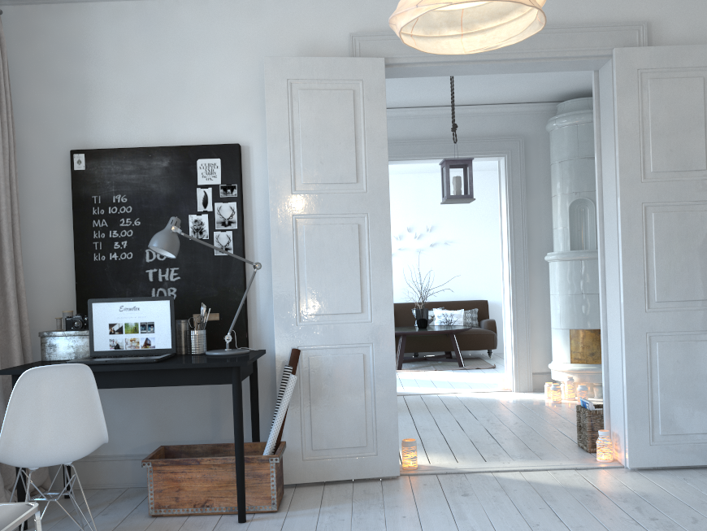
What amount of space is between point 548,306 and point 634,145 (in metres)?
3.28

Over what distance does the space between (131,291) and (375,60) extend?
6.14 feet

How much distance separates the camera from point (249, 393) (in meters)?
4.07

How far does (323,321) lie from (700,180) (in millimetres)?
2225

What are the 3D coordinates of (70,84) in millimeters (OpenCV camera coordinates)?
(-1603, -1024, 4134)

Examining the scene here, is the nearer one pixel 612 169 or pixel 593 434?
pixel 612 169

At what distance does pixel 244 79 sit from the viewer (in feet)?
13.5

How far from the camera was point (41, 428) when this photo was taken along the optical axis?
9.15ft

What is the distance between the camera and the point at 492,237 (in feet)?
36.4

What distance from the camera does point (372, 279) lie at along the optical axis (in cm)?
399

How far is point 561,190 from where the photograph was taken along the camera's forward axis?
671 cm

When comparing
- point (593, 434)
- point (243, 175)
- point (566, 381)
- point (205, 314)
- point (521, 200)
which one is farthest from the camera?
point (521, 200)

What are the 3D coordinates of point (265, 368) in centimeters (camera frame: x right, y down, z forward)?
(-50, 59, 407)

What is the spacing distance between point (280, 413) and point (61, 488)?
143 cm

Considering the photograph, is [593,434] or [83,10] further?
[593,434]

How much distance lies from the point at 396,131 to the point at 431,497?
433cm

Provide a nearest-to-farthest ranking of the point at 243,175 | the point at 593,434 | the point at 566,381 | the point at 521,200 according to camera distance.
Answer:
the point at 243,175 < the point at 593,434 < the point at 566,381 < the point at 521,200

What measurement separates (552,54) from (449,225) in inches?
278

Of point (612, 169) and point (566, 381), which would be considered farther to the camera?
point (566, 381)

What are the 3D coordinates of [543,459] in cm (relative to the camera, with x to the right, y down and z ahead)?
(113, 116, 426)

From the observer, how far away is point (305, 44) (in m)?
4.13

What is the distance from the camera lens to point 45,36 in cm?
415

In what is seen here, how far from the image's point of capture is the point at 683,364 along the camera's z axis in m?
3.97
